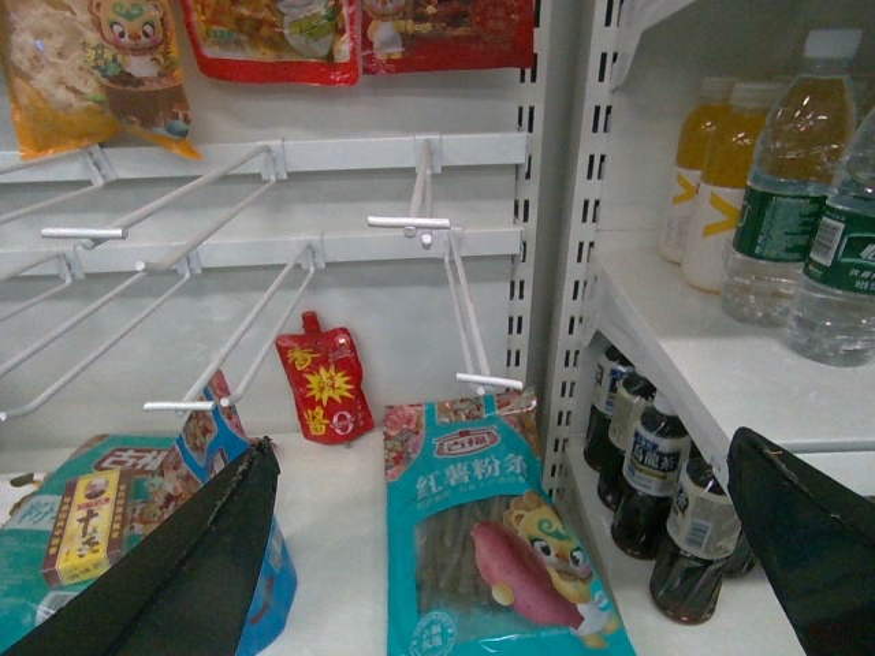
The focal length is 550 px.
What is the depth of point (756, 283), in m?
0.45
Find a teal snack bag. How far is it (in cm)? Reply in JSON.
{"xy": [490, 577], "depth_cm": 47.8}
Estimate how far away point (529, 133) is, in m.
0.57
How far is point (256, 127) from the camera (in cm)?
53.1
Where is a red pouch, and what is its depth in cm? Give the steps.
Location: (320, 361)
Edge pixels: (291, 387), (361, 366)
Apparent size = √((361 - 291)² + (387 - 366)²) = 73 px
Actual size ≈ 8.9 cm
Distance from the camera = focal length × actual size / apparent size = 550 × 8.9 / 73 = 67.1 cm
